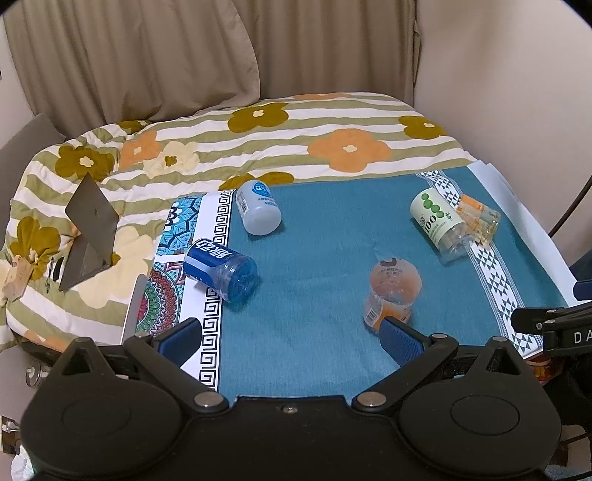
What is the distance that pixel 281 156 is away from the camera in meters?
0.91

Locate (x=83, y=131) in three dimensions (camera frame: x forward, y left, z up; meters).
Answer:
(1.188, 1.251, 0.758)

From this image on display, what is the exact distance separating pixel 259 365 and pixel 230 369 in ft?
0.12

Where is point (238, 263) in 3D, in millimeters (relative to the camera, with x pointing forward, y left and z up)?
(345, 66, -8)

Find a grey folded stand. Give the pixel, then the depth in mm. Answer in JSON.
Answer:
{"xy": [89, 237], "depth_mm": 599}

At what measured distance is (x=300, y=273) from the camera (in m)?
0.40

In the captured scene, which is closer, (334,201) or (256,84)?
(334,201)

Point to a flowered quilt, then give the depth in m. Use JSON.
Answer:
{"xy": [259, 141], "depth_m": 0.989}

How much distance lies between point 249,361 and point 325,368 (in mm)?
95

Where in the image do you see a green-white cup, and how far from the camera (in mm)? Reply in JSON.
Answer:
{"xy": [440, 222], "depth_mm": 366}

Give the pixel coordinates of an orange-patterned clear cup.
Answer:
[477, 218]

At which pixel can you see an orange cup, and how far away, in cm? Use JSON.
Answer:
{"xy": [392, 292], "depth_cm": 27.3}

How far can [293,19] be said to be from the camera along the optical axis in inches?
40.03

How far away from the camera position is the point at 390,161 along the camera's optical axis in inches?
33.81

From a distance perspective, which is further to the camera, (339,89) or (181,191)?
(339,89)

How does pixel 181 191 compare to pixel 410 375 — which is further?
pixel 181 191

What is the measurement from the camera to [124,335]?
1.018 ft

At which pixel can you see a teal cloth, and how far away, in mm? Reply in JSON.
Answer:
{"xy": [315, 315], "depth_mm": 357}

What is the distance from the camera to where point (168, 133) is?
3.614 feet

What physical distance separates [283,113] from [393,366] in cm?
109.7

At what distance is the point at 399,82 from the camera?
128.3cm

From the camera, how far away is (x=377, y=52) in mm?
1181

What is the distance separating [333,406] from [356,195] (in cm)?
47.2
